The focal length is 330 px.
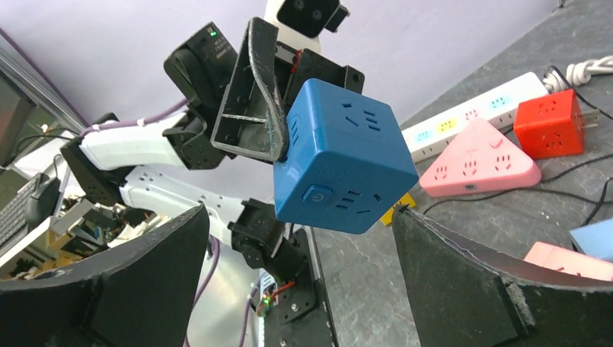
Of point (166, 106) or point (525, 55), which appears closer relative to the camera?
point (525, 55)

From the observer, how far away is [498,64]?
2.149ft

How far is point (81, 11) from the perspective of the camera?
63.8 centimetres

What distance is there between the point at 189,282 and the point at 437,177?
430mm

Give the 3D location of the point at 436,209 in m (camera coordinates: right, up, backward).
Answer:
(0.190, -0.053, -0.480)

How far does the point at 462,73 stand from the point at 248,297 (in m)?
0.686

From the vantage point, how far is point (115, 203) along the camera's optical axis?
1.691 feet

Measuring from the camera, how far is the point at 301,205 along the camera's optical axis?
0.562 ft

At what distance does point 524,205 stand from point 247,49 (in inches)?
14.50

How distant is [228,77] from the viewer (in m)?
0.314

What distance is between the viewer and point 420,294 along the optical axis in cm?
11.5

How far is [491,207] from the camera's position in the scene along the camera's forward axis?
42.3 centimetres

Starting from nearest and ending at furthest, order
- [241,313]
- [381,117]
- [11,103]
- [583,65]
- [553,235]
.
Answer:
1. [381,117]
2. [553,235]
3. [583,65]
4. [241,313]
5. [11,103]

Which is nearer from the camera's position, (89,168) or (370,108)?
(370,108)

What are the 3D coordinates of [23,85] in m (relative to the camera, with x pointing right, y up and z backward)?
(-0.566, 0.176, -0.650)

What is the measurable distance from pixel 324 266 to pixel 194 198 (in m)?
0.236

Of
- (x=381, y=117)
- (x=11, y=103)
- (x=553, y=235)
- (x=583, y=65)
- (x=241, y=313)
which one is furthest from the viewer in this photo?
(x=11, y=103)

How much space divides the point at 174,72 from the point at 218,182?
517 millimetres

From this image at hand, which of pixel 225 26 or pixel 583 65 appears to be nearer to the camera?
pixel 583 65

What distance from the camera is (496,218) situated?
1.339ft

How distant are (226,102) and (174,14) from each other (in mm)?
542

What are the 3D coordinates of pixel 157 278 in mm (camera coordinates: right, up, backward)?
(-44, -31, -96)

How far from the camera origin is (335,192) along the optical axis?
0.166 metres
